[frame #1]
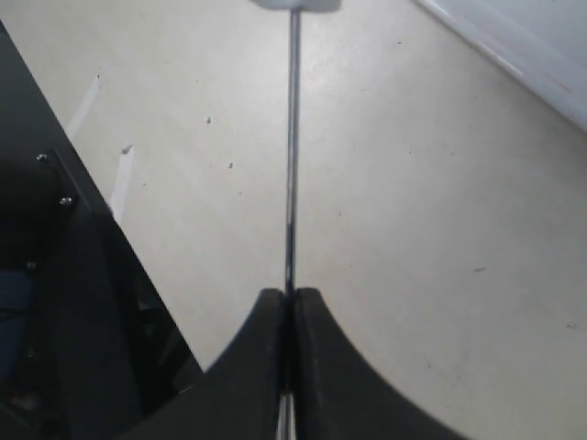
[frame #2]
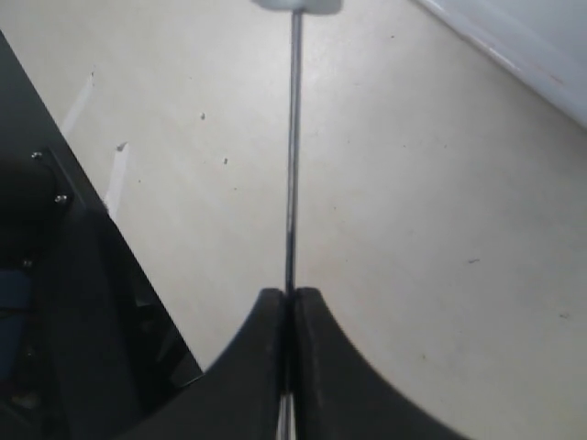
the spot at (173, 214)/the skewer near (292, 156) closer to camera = the skewer near (292, 156)
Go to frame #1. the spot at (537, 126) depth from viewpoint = 20.2 centimeters
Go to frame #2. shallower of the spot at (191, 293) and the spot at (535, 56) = the spot at (535, 56)
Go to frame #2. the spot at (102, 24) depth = 47.0 centimeters
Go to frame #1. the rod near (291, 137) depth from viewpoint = 29.0 centimeters
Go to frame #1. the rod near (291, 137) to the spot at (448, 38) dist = 10.7 centimeters
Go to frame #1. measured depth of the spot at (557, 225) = 19.0 centimeters
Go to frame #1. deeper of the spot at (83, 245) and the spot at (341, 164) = the spot at (83, 245)
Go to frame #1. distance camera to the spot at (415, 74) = 24.4 centimeters
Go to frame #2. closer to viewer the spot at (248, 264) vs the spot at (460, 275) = the spot at (460, 275)
